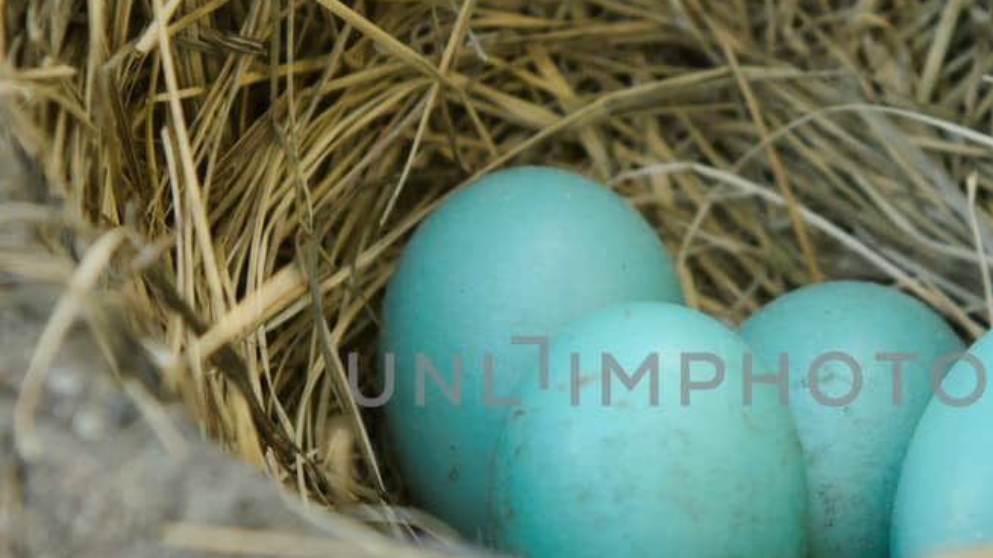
A string stretched from the clutch of eggs near (760, 408) to the turquoise egg near (488, 307) would measure 0.024 m.
